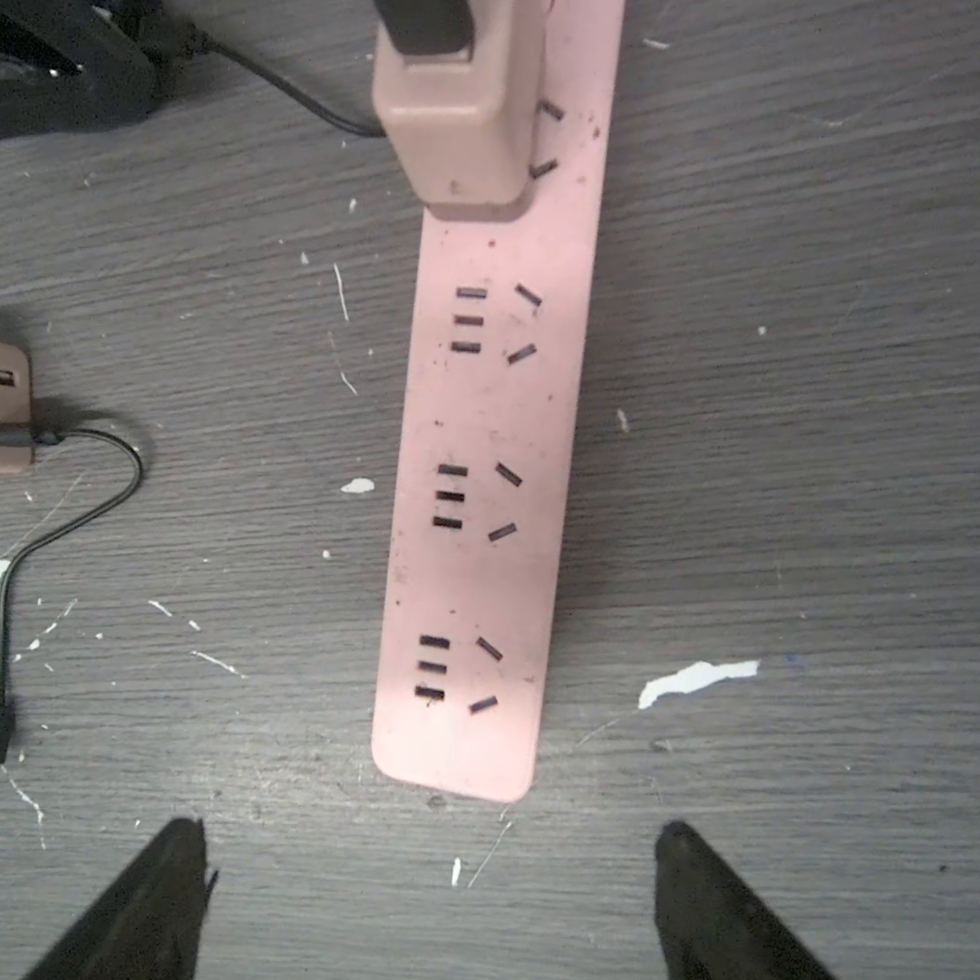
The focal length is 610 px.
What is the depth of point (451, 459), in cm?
15.7
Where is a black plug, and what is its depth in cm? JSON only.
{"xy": [1, 722], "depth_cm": 21.6}
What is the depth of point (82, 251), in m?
0.210
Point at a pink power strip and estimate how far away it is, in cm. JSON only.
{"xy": [502, 285], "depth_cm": 15.3}
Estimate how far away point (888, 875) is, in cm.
16.4
